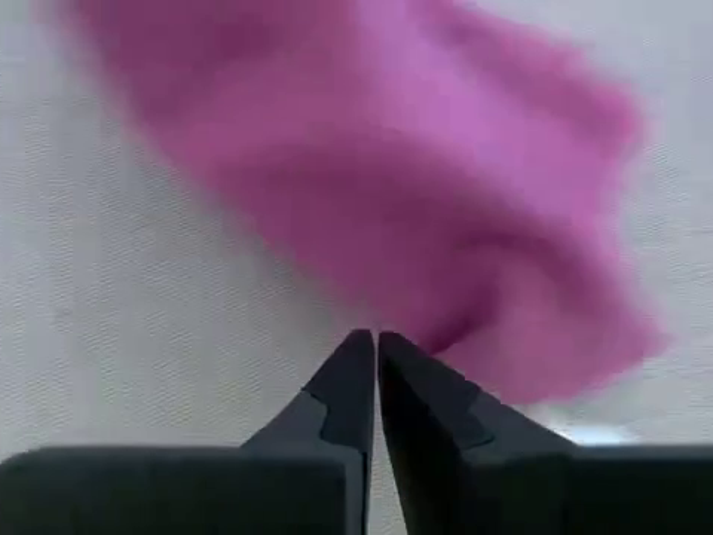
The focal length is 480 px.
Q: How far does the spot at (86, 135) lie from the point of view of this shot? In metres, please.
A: 0.140 m
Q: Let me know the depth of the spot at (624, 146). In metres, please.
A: 0.177 m
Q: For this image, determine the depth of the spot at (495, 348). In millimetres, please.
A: 142 mm
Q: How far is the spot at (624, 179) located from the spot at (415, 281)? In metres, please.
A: 0.092 m
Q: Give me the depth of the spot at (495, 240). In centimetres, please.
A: 14.7 cm
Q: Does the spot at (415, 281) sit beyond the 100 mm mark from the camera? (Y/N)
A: Y
